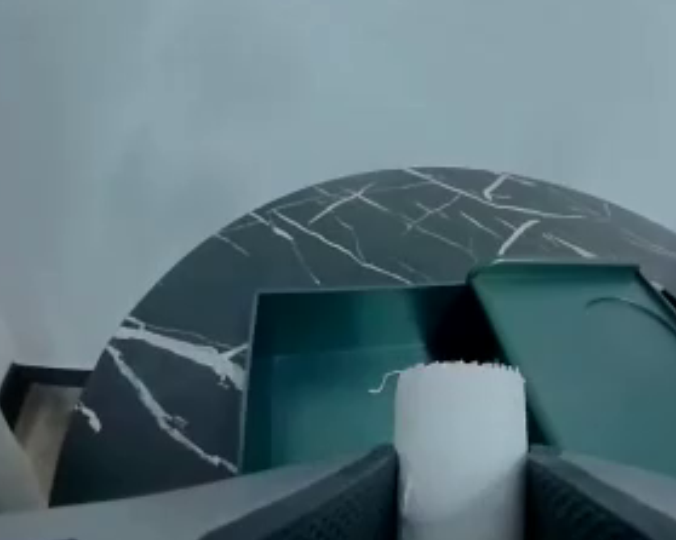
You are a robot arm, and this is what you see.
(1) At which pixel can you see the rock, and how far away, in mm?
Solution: No rock in this image
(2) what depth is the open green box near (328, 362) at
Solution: 236 mm
